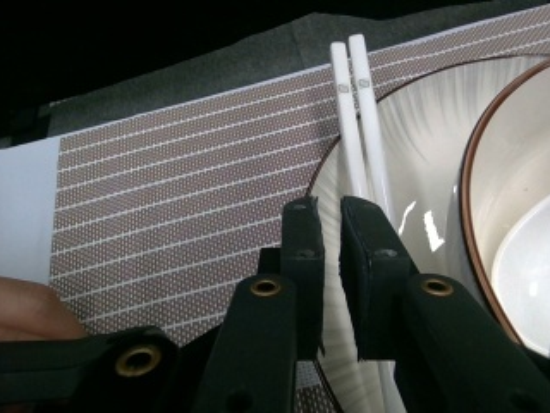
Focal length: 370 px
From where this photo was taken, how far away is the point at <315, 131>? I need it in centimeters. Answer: 19.8 centimeters, roughly.
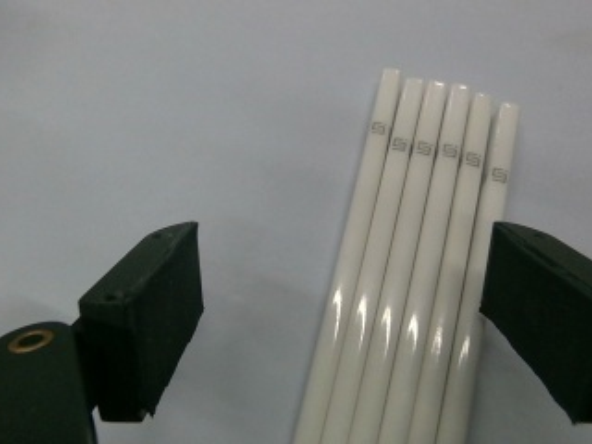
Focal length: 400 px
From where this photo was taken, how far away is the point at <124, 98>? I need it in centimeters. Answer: 15.8 centimeters, roughly.
